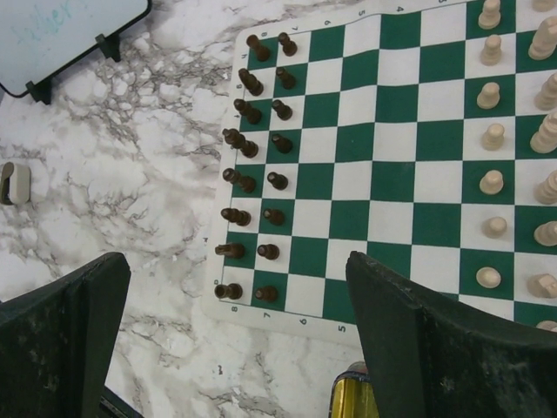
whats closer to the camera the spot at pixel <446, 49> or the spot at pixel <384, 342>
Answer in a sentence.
It looks like the spot at pixel <384, 342> is nearer.
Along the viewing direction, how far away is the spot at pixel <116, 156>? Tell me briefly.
Somewhere near 496 mm.
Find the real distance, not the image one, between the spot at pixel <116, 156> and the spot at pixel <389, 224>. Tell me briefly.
Best guess: 363 mm.
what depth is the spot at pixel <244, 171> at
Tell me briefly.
Around 412 mm.
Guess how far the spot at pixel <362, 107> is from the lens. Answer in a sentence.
I'd say 373 mm.
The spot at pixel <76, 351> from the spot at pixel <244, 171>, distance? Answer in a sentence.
It comes to 323 mm.
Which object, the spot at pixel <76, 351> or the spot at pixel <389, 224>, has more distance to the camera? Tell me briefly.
The spot at pixel <389, 224>, I'd say.
